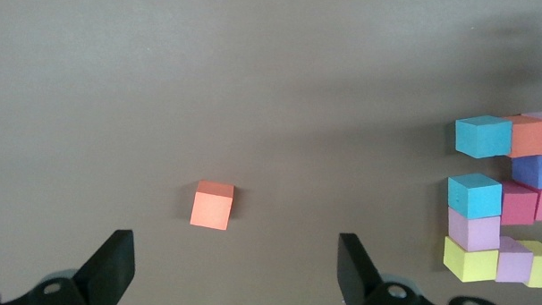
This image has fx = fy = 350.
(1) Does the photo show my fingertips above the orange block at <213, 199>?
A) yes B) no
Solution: B
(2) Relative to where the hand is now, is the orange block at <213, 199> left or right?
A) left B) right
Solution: A
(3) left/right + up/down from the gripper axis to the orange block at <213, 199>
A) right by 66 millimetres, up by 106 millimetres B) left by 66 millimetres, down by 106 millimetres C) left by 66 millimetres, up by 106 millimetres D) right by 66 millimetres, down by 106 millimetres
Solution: B
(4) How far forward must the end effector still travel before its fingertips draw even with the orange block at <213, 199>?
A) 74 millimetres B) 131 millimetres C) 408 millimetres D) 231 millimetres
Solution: C
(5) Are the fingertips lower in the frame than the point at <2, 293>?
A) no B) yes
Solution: A
